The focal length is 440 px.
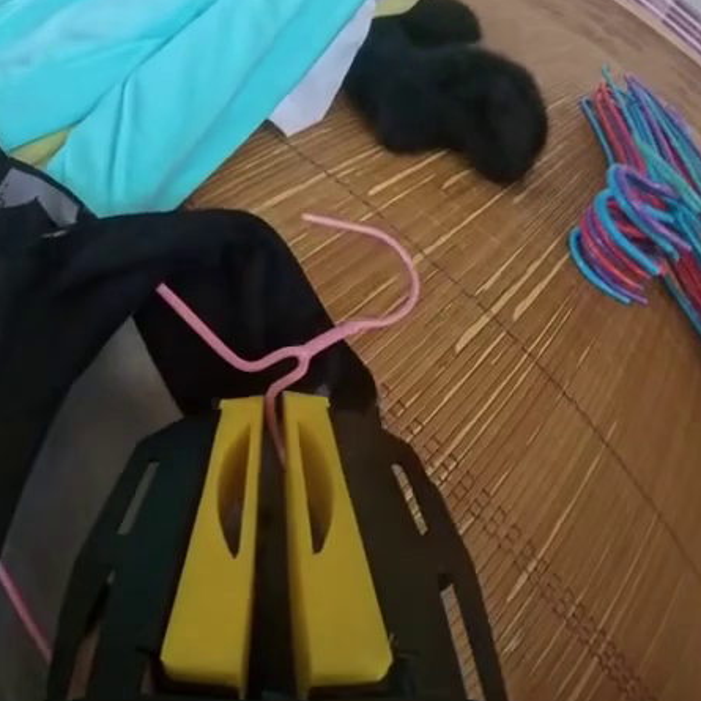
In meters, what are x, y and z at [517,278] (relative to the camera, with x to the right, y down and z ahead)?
(0.131, -0.058, 0.336)

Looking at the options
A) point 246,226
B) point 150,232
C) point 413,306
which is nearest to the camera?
point 150,232

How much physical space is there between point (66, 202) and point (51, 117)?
0.082 m

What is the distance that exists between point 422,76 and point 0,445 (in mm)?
401

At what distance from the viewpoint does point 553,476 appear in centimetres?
26.6

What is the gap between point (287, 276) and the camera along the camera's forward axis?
25.7 centimetres

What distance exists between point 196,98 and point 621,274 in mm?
351

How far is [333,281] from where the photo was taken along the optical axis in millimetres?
288

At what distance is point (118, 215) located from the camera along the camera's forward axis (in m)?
0.216

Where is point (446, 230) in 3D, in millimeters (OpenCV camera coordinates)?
(76, -94, 339)

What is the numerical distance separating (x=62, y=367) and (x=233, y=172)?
0.673ft

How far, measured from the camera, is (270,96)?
306 mm

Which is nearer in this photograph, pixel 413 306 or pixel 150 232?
pixel 150 232

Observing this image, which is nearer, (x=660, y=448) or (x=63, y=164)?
(x=63, y=164)

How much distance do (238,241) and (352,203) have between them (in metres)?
0.116

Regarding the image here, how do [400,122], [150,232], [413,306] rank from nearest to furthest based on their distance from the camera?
[150,232], [413,306], [400,122]

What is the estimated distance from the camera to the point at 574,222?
1.299 ft

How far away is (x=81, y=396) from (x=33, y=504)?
6.2 cm

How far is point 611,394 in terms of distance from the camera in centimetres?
31.2

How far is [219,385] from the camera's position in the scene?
22.2 centimetres

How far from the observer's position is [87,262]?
19.0 centimetres

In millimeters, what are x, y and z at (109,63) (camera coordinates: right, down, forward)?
(-156, -205, 242)
